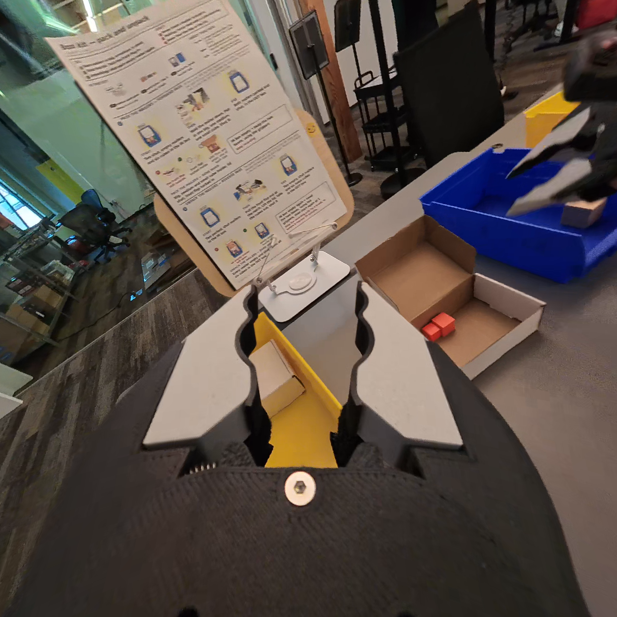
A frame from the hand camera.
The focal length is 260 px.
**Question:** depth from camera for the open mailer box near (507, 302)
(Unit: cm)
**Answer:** 39.8 centimetres

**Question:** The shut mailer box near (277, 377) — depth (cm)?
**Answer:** 43.7 centimetres

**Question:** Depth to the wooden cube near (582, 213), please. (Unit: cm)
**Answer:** 45.0 centimetres

